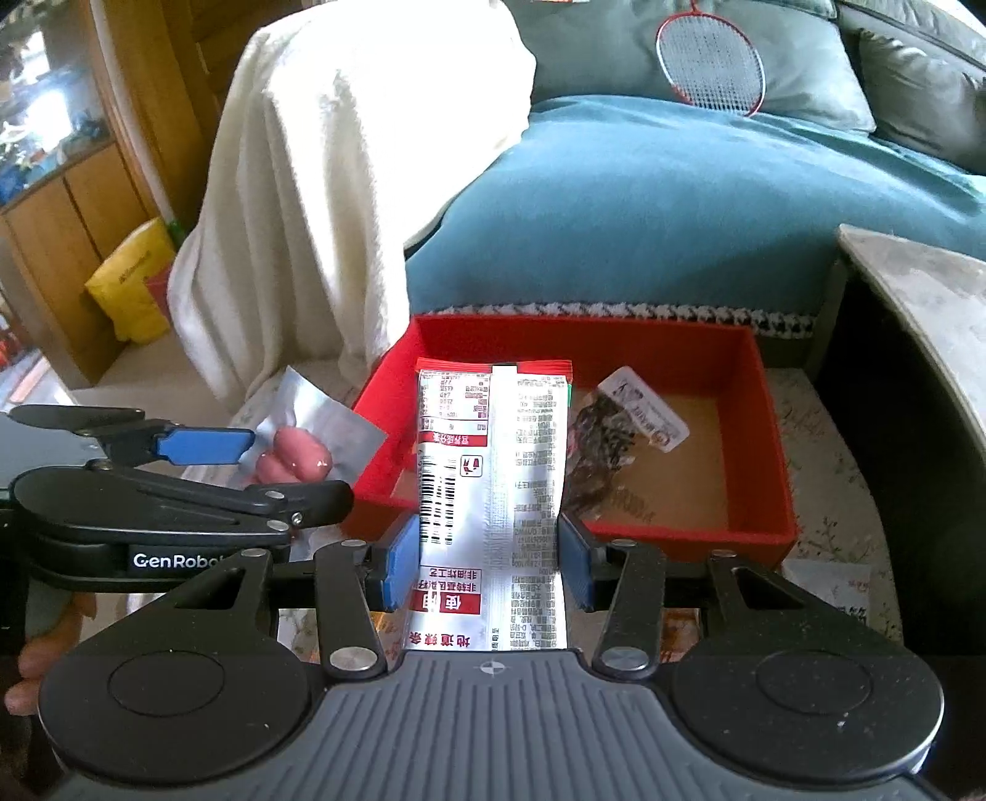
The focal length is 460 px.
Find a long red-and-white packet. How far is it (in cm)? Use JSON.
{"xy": [491, 424], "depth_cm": 15.2}
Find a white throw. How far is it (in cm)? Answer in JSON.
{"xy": [364, 112], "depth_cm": 27.7}
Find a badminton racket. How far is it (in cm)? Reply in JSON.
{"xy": [710, 62], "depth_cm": 55.7}
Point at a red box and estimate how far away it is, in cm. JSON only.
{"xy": [700, 360], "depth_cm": 34.0}
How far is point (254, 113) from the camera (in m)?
0.275
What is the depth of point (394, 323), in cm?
34.4
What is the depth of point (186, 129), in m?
1.277
